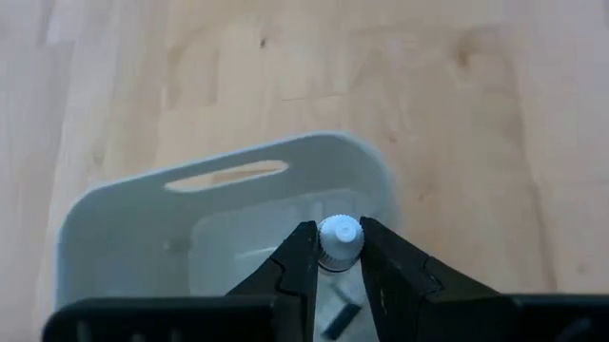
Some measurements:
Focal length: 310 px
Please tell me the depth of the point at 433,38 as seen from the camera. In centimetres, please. 18.1 cm
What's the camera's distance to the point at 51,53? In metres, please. 0.267 m
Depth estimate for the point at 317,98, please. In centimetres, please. 19.4 cm
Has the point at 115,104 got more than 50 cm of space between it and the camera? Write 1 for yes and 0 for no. 0
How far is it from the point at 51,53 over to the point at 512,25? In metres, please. 0.353 m
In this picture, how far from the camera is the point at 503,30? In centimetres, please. 17.1 cm
